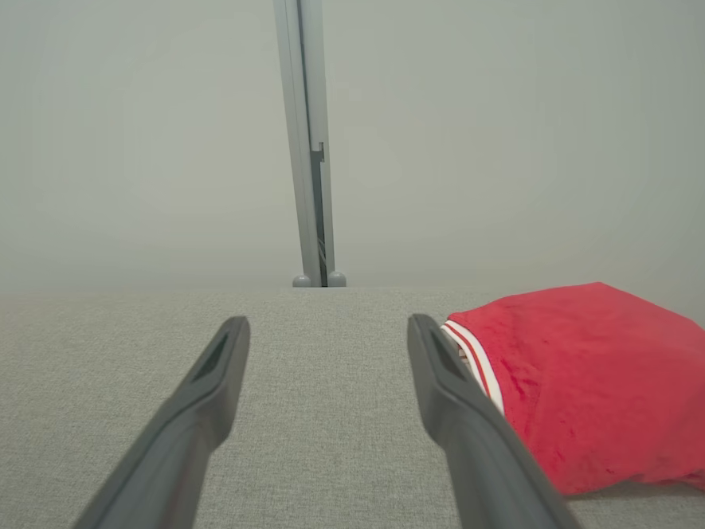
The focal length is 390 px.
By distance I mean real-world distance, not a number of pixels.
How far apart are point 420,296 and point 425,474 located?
25.2cm

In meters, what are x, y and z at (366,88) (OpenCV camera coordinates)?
(0.021, -0.295, 0.683)

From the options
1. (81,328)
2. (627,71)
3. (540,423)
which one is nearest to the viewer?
(540,423)

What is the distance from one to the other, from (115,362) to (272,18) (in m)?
0.571

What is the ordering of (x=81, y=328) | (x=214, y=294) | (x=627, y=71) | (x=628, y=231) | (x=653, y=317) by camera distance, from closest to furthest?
(x=653, y=317)
(x=81, y=328)
(x=214, y=294)
(x=627, y=71)
(x=628, y=231)

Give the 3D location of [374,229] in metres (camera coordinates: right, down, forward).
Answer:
(0.042, -0.069, 0.780)

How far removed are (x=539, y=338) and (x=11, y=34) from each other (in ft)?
3.023

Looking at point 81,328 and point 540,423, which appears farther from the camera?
point 81,328

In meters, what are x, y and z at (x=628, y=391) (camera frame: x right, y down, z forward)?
(0.178, 0.083, 0.258)

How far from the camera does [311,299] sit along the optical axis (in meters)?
0.479

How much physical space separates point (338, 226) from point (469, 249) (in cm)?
26.1

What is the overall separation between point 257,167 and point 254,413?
0.533 meters

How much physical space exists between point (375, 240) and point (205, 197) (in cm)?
34.4

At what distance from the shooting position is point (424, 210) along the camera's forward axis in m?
0.761

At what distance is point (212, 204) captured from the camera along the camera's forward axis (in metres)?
0.758

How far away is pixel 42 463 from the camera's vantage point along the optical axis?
25.9 centimetres

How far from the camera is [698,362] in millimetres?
272

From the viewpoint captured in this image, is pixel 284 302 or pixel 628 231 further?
pixel 628 231

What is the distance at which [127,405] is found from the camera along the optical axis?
12.16 inches

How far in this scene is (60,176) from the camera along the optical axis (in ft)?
2.409

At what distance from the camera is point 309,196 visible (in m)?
0.757

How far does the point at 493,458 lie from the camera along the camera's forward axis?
0.066 meters

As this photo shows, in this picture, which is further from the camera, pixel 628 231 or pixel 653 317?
pixel 628 231
